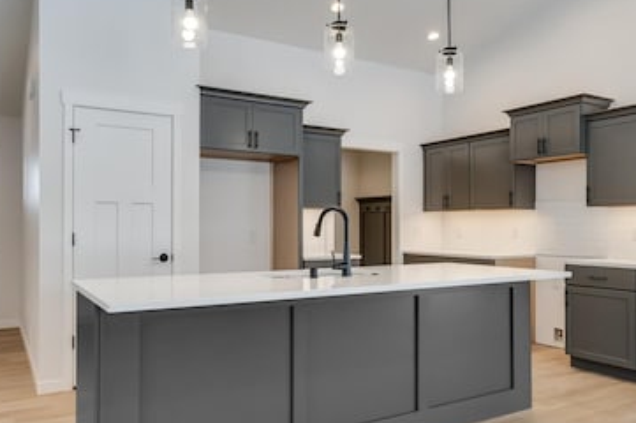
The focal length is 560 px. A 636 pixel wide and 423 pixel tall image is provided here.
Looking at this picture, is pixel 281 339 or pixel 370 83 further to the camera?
pixel 370 83

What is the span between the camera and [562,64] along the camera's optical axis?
5602 millimetres

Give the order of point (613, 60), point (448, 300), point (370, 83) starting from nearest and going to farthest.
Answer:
point (448, 300), point (613, 60), point (370, 83)

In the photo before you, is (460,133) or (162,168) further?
(460,133)

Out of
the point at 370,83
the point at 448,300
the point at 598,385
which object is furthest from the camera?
the point at 370,83

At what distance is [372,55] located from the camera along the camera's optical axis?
638 centimetres

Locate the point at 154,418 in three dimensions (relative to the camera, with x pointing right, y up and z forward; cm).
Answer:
(-71, -90, 245)

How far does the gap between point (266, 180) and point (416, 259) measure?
2003mm

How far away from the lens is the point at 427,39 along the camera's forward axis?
20.3 ft

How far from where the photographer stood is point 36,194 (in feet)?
14.2

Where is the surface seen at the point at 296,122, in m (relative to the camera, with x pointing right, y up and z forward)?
(-0.19, 0.84, 5.37)

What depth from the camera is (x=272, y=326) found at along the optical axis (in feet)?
8.99

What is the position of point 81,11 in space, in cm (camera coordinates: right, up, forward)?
(-174, 147, 425)

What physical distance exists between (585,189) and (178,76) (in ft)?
12.6

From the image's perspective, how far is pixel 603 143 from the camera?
4.88 m

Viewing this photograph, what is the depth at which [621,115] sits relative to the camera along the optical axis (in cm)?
472

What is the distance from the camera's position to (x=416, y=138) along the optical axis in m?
6.84

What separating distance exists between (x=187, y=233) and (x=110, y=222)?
0.62 meters

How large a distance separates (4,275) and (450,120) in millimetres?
5700

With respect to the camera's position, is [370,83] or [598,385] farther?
[370,83]

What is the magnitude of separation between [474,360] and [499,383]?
29cm

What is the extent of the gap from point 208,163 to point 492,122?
3.20 metres

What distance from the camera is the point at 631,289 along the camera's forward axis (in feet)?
14.1
